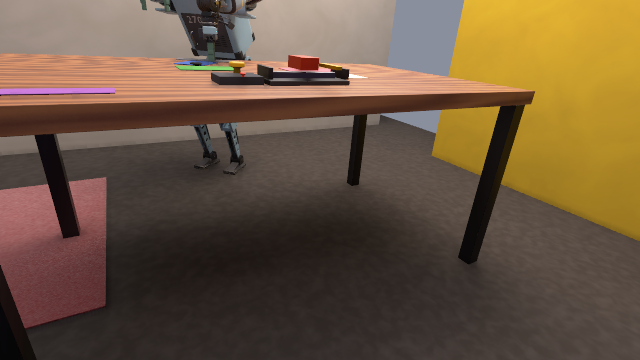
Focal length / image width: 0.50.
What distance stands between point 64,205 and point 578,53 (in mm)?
2765

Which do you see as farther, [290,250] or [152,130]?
[152,130]

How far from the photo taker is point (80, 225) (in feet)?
5.13

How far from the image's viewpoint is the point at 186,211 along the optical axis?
1.77m

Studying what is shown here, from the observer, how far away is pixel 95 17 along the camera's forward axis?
7.450 feet

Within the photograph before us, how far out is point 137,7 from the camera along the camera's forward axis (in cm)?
236.6

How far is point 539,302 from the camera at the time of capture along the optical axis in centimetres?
130.6

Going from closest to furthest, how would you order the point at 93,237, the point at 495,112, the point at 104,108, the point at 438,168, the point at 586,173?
the point at 104,108 → the point at 93,237 → the point at 586,173 → the point at 495,112 → the point at 438,168

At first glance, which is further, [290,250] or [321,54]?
[321,54]

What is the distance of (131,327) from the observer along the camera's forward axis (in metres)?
1.07

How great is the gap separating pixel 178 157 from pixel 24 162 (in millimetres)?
954

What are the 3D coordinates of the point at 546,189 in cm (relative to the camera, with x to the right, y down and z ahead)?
(148.5, 6.2, 216.9)

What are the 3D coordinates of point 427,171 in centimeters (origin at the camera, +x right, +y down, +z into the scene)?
(83.7, -6.6, 257.8)

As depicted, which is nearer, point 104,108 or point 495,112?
point 104,108

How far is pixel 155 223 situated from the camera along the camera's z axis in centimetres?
164.1

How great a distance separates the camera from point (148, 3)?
2.39 meters

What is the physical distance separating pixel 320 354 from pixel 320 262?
45.7 cm

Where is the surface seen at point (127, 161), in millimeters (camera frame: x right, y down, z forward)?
(-1368, -131, 2352)

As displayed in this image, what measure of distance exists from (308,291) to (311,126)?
2.41m

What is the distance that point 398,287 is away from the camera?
133.1cm

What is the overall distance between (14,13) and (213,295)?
2.27 metres

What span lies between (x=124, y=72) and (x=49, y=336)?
0.84 metres

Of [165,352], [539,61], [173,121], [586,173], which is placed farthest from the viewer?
[539,61]
